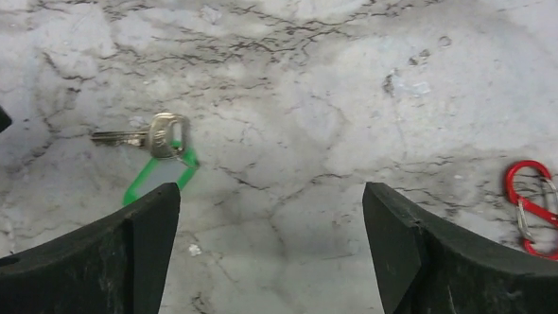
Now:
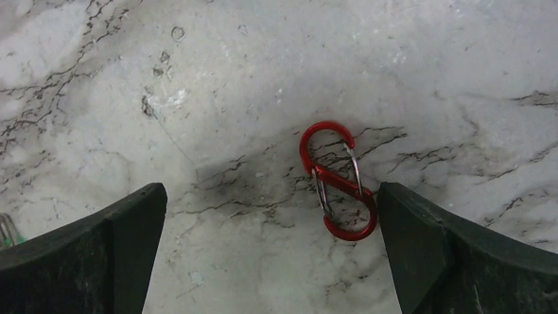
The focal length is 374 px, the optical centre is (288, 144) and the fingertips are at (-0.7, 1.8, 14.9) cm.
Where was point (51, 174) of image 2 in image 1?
[260, 100]
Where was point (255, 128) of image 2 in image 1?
[472, 139]
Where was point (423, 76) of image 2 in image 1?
out of view
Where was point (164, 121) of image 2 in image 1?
[397, 101]
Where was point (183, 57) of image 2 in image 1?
[439, 60]
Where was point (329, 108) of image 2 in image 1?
[536, 147]
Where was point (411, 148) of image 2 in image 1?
out of view
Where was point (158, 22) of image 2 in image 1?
[433, 26]
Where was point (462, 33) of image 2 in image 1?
out of view
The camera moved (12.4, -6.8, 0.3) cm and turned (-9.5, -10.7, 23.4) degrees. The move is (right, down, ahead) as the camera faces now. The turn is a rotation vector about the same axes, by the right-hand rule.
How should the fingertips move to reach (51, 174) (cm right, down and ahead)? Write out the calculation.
Match in image 1: (260, 100)
Lens distortion: small
Without the rotation = (260, 100) rotated by (9.5, 10.7, -23.4) degrees = (300, 38)
Shift in x = 300 - 51 = 249 px
Pixels from centre = 300 - 288 = 12 px
Depth = (focal length · move right - pixels from centre · move ahead) / shift = (374 · 12.4 - 12 · 0.3) / 249 = (4637.6 - 3.6) / 249 = 4634 / 249 = 18.6 cm
Right of the camera = (x - centre x) · depth / focal length = (51 - 288) · 18.6 / 374 = -11.8 cm
Down from the camera = (y - centre y) · depth / focal length = (174 - 144) · 18.6 / 374 = 1.5 cm
Offset = (right, down, depth) - fingertips = (-11.8, 1.5, 18.6) - (-0.7, 1.8, 14.9) = (-11.1, -0.3, 3.7) cm
Would closing now pinch that exact spot? no
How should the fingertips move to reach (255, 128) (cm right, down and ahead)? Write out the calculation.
Match in image 1: (472, 139)
Lens distortion: small
Without the rotation = (472, 139) rotated by (9.5, 10.7, -23.4) degrees = (541, -27)
Shift in x = 541 - 255 = 286 px
Pixels from centre = 541 - 288 = 253 px
Depth = (focal length · move right - pixels from centre · move ahead) / shift = (374 · 12.4 - 253 · 0.3) / 286 = (4637.6 - 75.9) / 286 = 4561.7 / 286 = 15.9 cm
Right of the camera = (x - centre x) · depth / focal length = (255 - 288) · 15.9 / 374 = -1.4 cm
Down from the camera = (y - centre y) · depth / focal length = (128 - 144) · 15.9 / 374 = -0.7 cm
Offset = (right, down, depth) - fingertips = (-1.4, -0.7, 15.9) - (-0.7, 1.8, 14.9) = (-0.7, -2.5, 1.0) cm
Would closing now pinch that exact spot? no
